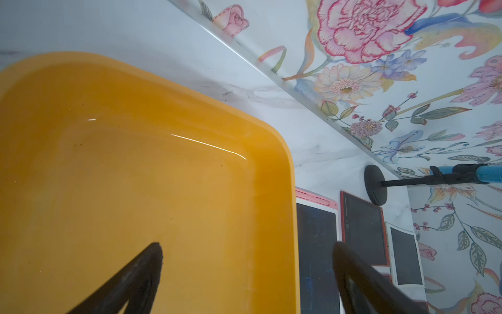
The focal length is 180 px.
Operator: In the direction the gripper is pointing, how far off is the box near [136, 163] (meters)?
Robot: ~0.097 m
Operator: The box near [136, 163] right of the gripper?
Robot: No
